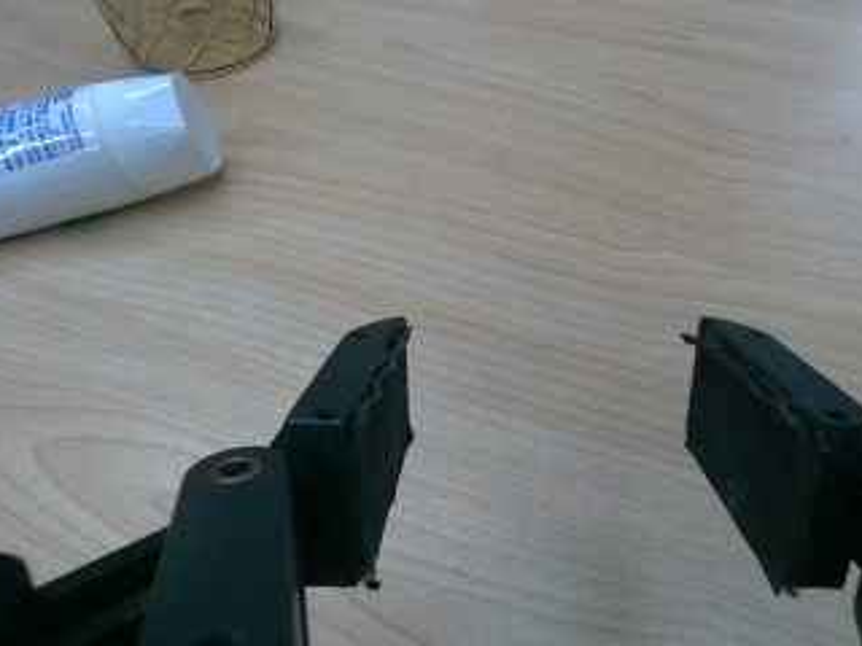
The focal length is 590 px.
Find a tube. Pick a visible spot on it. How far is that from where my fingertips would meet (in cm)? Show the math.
Where the fingertips would meet: pixel (546, 356), depth ≈ 11.2 cm
Tube: pixel (87, 149), depth ≈ 18.5 cm
Ahead = object depth - fingertip depth = 18.5 - 11.2 = 7.3 cm
Right of the fingertips ≈ -14.0 cm
Down from the fingertips ≈ -6.2 cm
Straight-line distance = sqrt(ahead^2 + right^2 + down^2) = sqrt(7.3^2 + (-14.0)^2 + (-6.2)^2) = 17.0 cm
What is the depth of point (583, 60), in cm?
27.5
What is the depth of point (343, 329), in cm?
17.9
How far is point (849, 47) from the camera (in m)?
0.28
